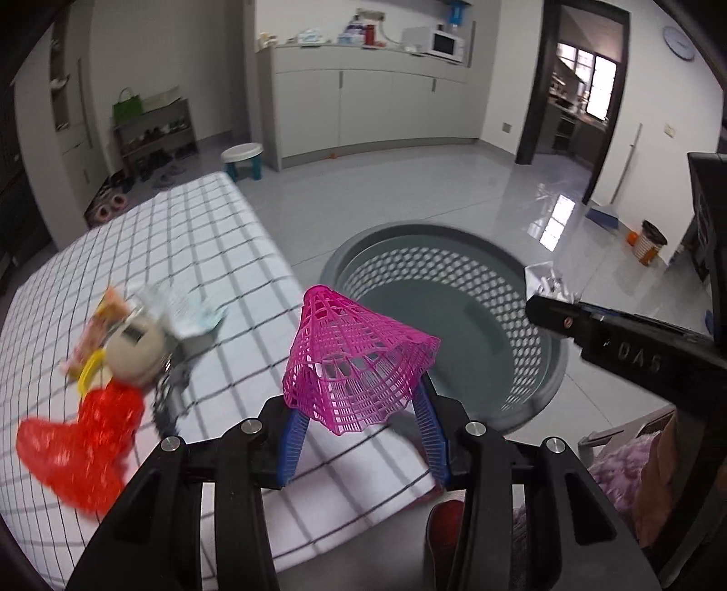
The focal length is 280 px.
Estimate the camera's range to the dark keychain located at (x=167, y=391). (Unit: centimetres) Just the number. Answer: 18.8
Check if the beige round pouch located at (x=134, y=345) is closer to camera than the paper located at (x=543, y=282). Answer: No
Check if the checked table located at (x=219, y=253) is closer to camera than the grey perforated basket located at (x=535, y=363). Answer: No
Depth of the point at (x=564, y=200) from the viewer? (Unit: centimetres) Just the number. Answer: 170.2
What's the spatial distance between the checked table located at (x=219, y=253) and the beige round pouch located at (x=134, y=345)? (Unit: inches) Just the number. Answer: 7.0
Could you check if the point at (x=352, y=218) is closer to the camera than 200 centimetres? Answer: Yes
